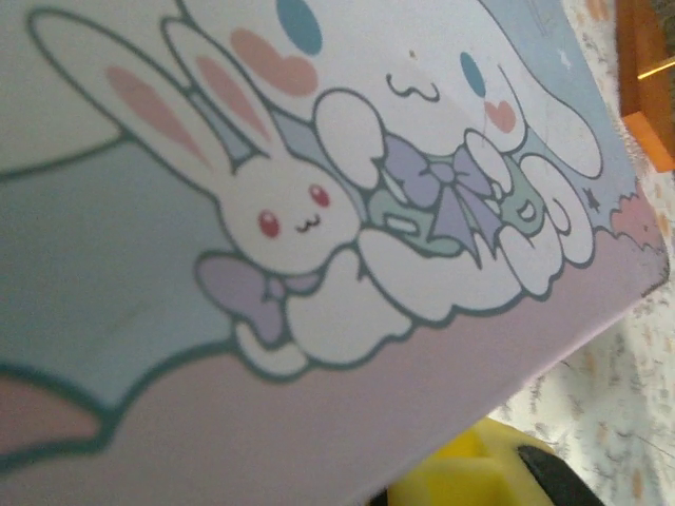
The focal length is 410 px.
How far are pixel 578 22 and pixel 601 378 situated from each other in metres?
0.326

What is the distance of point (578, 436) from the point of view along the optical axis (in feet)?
0.837

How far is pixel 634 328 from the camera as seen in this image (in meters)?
0.348

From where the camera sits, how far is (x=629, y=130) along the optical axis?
1.423 ft

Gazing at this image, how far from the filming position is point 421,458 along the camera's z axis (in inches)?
2.37

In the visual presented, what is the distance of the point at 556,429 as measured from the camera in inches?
9.39

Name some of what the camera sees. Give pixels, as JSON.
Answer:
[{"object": "tin lid", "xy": [317, 211]}]

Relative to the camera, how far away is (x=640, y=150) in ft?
1.481

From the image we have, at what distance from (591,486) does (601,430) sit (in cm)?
28.1

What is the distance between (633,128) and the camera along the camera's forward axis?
43.0 cm

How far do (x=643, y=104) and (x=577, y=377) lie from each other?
0.325 metres

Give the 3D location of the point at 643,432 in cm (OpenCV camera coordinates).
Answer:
(24.1, 14.3, 32.4)

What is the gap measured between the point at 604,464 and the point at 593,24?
1.343 ft

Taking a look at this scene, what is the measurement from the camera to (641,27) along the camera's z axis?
471 mm

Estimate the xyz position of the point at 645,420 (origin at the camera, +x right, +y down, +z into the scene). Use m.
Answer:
(0.249, 0.136, 0.332)
